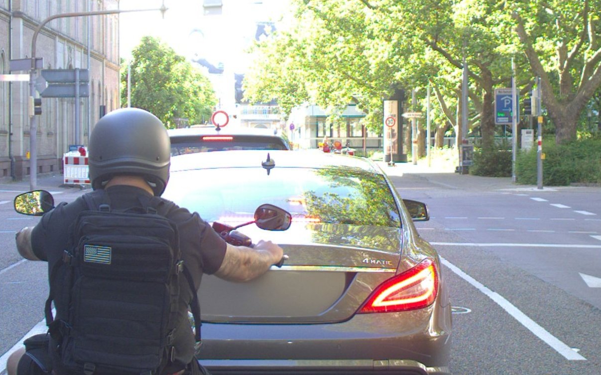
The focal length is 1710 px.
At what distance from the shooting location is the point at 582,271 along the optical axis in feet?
66.1

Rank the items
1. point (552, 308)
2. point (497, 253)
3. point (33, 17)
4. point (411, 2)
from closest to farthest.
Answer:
point (552, 308), point (497, 253), point (33, 17), point (411, 2)

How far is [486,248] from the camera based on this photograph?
24.1 metres

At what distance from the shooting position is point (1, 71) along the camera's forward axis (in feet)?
184

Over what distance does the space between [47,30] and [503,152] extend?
20008 millimetres

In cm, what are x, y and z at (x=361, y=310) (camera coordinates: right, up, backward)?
(28, -57, -794)

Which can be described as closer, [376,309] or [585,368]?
[376,309]

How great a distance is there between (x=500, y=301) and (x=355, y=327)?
8.23m

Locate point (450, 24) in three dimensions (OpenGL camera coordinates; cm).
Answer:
(612, 663, -6971)

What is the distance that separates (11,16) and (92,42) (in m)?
20.4

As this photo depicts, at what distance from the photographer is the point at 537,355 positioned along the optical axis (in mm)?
11980

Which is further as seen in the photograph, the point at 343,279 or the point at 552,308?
the point at 552,308

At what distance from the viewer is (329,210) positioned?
28.9 ft

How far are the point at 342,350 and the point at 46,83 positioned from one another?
56.7 metres

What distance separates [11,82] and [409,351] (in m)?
50.6

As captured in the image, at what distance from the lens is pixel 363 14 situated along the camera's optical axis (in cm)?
7699

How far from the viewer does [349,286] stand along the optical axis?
8020mm

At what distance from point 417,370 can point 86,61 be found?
227ft

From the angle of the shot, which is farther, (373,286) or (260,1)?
(260,1)

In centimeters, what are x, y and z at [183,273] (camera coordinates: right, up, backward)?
(-34, -25, -495)

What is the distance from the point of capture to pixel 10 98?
2249 inches

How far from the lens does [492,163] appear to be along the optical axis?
71.4 meters

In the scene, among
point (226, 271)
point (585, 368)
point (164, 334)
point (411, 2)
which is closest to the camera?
point (164, 334)
